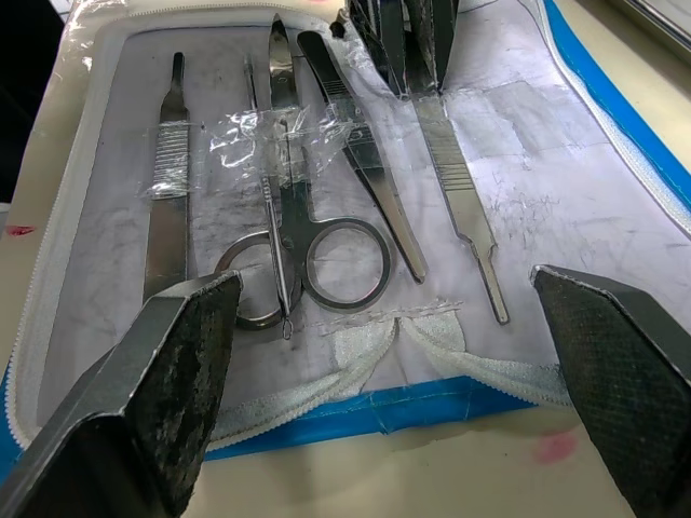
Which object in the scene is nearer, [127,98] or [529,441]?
[529,441]

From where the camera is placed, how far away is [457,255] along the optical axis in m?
0.114

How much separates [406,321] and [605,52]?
14.5cm

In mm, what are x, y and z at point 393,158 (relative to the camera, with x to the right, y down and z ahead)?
(15, -30, 131)

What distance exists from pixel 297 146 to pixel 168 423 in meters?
0.091

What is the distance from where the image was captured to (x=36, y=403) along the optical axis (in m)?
0.086

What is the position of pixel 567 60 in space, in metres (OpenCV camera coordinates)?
(0.085, -0.075, 0.159)

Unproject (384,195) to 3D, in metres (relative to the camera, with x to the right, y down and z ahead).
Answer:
(0.011, -0.017, 0.119)

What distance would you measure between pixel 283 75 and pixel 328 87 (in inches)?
0.69

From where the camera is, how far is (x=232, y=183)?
0.123 meters

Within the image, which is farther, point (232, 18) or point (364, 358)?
point (232, 18)

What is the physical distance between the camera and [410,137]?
135 mm

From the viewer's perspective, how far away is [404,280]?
0.367 feet

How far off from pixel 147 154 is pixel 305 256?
0.206 feet

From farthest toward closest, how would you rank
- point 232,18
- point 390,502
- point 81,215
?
point 232,18 > point 81,215 > point 390,502

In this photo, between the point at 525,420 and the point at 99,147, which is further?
the point at 99,147

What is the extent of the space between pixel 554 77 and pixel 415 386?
0.427 feet

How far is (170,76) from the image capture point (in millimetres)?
152

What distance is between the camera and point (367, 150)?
0.423ft

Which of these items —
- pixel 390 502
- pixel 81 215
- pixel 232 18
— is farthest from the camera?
pixel 232 18

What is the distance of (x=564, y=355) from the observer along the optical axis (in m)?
0.089

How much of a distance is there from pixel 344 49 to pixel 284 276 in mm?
103

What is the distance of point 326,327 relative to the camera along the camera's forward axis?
4.17 inches
